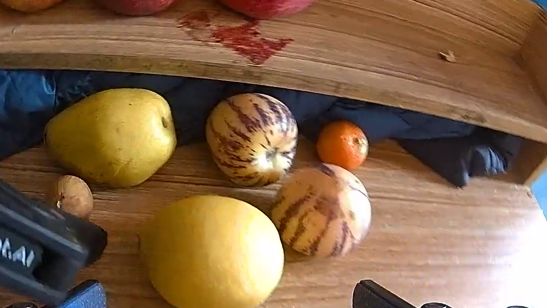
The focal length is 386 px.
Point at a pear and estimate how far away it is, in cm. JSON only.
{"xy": [114, 137], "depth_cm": 18.1}
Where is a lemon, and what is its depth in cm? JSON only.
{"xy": [213, 253], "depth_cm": 15.0}
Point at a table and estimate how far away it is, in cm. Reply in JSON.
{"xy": [456, 258], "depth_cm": 21.9}
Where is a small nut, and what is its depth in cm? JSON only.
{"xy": [74, 195], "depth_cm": 18.2}
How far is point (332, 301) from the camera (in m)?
0.192
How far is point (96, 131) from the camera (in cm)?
18.0
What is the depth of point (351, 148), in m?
0.233
